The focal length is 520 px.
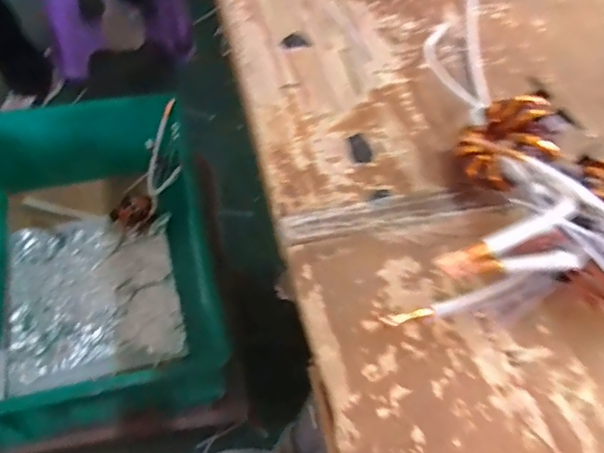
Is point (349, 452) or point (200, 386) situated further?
point (200, 386)

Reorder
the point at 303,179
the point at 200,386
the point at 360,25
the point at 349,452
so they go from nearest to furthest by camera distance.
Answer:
the point at 349,452 → the point at 303,179 → the point at 360,25 → the point at 200,386

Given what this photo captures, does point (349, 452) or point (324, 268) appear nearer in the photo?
point (349, 452)

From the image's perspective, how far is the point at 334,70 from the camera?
1.800 ft

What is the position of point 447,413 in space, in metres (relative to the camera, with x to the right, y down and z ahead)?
(0.104, 0.133, 0.392)

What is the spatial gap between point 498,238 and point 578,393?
0.17 metres

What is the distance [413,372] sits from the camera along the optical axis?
0.40 m

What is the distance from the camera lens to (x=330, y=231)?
0.45 metres

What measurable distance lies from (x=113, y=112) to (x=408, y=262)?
748mm

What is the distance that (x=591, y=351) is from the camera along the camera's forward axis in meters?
0.43

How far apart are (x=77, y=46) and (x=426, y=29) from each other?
107.7cm

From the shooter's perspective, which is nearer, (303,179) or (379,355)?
(379,355)

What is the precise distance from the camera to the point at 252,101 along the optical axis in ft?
1.68

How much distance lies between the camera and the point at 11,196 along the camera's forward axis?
1037mm

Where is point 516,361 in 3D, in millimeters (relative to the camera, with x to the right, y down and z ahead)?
(163, 101, 418)

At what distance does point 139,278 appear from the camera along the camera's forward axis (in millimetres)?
1018

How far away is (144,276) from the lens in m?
1.02

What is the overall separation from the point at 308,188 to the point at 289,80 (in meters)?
0.13

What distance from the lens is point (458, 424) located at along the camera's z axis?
15.34 inches

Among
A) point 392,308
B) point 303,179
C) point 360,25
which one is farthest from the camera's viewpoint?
point 360,25

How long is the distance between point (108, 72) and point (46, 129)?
0.48m

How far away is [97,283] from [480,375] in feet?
2.61

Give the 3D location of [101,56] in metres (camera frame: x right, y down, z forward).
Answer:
(-0.550, -0.467, 1.369)
